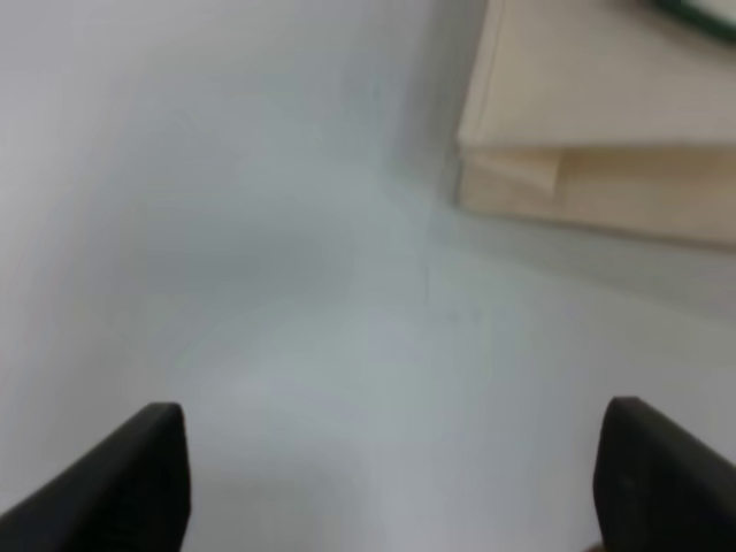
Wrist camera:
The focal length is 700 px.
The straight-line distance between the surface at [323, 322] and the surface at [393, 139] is 0.136 meters.
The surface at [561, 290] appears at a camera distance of 0.401 meters.
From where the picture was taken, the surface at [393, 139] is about 0.452 meters away.
